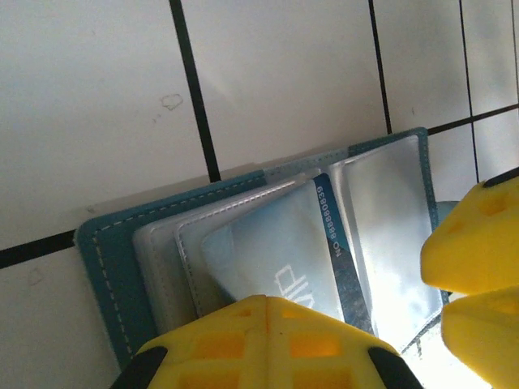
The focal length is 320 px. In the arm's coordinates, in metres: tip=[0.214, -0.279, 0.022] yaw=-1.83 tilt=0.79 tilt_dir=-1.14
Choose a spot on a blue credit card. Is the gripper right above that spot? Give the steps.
Blue credit card: pixel (284, 251)
Where the gripper would land: (234, 300)
Error right in the image: about 0.011 m
Error up in the image: about 0.017 m
Image right, in the arm's axes = (cos(yaw), sin(yaw)) = (cos(-1.83), sin(-1.83)) = (-0.256, -0.967)
Image up, in the arm's axes = (-sin(yaw), cos(yaw)) = (0.967, -0.256)
Move = error right * image right + error up * image up = 0.011 * (-0.256, -0.967) + 0.017 * (0.967, -0.256) = (0.014, -0.015) m
Target = tip + move = (0.214, -0.279) + (0.014, -0.015) = (0.228, -0.294) m
Distance to move = sqrt(0.014^2 + (-0.015)^2) = 0.021 m
Lined up (within 0.02 m)? 0.021 >= 0.02, so no
